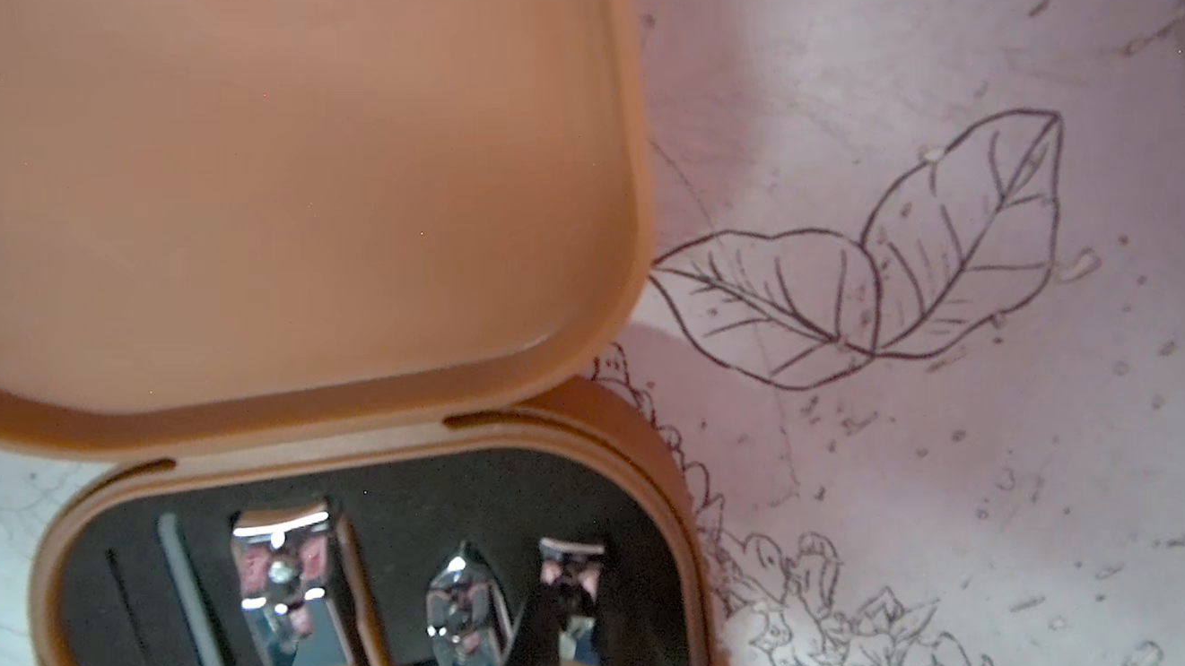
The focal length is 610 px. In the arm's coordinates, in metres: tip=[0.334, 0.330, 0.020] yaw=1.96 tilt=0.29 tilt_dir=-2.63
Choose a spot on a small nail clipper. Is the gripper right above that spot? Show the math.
Small nail clipper: pixel (571, 557)
Going straight down, the gripper lands at: (583, 613)
Error right in the image ≈ -0.002 m
Error up in the image ≈ 0.012 m
Image right, in the arm's axes = (cos(yaw), sin(yaw)) = (cos(1.96), sin(1.96)) = (-0.379, 0.925)
Image up, in the arm's axes = (-sin(yaw), cos(yaw)) = (-0.925, -0.379)
Move = error right × image right + error up × image up = -0.002 × (-0.379, 0.925) + 0.012 × (-0.925, -0.379) = (-0.010, -0.006) m
Goal = tip + move = (0.334, 0.330) + (-0.010, -0.006) = (0.324, 0.324) m
Length of the move = √((-0.010)² + (-0.006)²) = 0.012 m
Lined up (within 0.02 m)? 0.012 < 0.02, so yes
